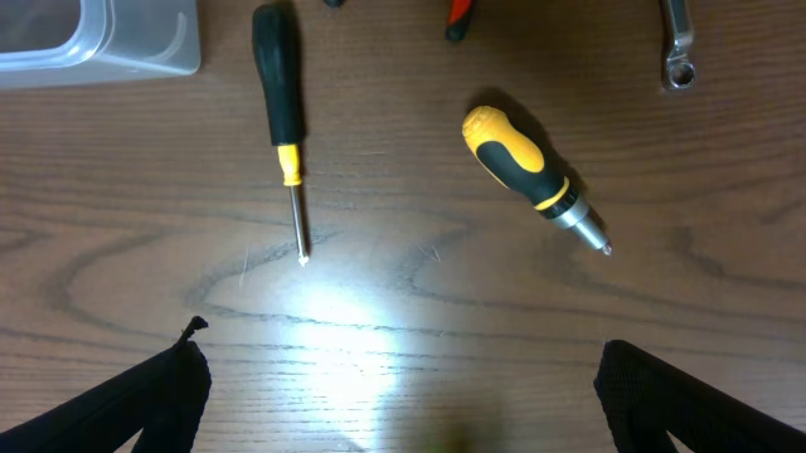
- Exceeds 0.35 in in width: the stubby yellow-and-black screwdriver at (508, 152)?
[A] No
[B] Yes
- [B]
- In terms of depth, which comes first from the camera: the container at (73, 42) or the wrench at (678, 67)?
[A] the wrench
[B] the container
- [B]
